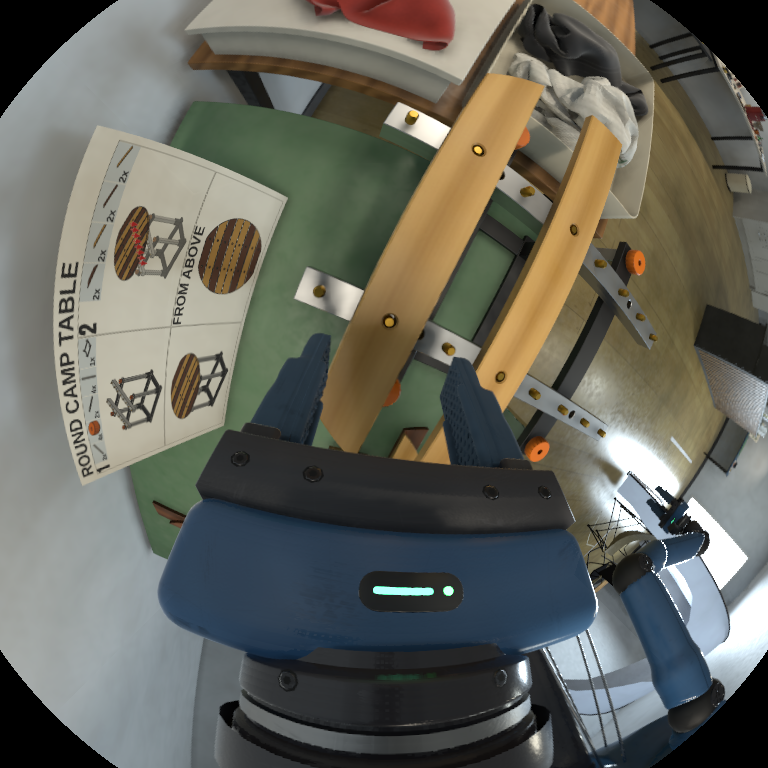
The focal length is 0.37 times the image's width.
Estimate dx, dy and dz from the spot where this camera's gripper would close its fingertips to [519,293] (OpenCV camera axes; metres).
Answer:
(0.097, -0.058, 0.031)

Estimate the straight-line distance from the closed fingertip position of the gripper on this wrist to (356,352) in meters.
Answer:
0.041

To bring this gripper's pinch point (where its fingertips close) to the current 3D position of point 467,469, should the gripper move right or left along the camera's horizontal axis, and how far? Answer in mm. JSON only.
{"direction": "right", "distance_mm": 19}

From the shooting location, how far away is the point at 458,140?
0.437 feet

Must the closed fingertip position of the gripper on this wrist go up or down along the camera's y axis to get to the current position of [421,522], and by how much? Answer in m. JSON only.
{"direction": "down", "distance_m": 0.038}

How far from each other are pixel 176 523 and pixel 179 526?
0.043 feet

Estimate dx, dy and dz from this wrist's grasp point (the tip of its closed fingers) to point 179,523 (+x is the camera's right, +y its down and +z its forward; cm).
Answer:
(-55.8, 38.8, 40.4)

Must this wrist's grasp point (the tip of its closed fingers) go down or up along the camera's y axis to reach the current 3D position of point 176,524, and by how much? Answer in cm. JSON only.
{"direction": "down", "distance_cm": 39.5}

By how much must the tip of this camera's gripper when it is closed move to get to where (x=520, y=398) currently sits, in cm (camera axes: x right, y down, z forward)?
(12.2, 2.2, 8.3)

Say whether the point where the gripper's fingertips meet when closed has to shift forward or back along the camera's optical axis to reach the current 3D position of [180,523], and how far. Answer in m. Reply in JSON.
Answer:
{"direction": "forward", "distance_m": 0.405}

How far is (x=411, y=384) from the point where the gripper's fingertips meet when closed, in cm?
35.5

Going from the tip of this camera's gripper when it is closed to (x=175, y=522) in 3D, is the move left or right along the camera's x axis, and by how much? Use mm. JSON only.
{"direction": "left", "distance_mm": 574}

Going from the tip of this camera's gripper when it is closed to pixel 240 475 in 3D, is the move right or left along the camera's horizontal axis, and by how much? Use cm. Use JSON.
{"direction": "left", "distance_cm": 3.4}

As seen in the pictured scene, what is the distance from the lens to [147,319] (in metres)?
0.246

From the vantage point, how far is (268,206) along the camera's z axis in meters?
0.323

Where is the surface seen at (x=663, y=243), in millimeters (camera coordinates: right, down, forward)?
(2049, -1030, 1137)

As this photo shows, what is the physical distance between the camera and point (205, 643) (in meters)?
1.507

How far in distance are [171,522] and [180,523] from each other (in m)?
0.037

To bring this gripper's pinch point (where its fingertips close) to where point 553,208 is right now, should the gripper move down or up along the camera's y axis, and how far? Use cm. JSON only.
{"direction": "up", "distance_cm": 12.9}
